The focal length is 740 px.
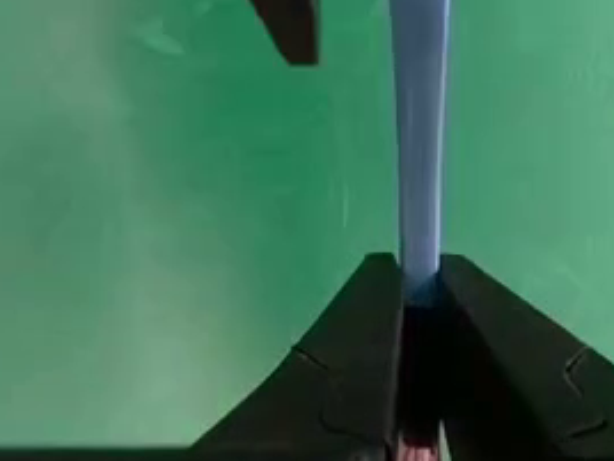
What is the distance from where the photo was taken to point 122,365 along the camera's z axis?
171mm

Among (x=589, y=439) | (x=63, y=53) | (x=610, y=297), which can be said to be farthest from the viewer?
(x=610, y=297)

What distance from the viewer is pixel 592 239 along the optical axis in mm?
177

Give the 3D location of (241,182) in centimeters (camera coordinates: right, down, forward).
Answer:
(-1.4, -1.1, 16.6)

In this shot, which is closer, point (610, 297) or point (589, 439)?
point (589, 439)

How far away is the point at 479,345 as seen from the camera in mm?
78

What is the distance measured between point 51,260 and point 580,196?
0.122 metres

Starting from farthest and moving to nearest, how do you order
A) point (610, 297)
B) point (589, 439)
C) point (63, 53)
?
point (610, 297) > point (63, 53) > point (589, 439)

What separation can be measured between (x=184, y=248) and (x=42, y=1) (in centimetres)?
6.0

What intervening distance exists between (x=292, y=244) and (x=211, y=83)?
0.040 metres

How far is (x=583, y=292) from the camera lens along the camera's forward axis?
180 millimetres

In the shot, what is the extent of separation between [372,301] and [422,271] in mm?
14

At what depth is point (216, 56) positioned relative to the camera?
160mm

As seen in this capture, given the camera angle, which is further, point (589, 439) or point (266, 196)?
point (266, 196)

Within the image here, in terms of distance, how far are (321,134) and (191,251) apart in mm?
39

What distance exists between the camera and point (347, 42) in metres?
0.162

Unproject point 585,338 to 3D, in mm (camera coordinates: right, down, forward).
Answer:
(69, 26, 182)

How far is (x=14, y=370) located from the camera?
168mm

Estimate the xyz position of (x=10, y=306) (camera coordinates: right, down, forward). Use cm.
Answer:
(-6.3, 1.6, 16.5)

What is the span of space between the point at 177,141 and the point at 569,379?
4.41 inches

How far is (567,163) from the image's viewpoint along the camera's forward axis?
17.3 centimetres

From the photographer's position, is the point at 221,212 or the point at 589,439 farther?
the point at 221,212

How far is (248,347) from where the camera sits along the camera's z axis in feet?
0.567
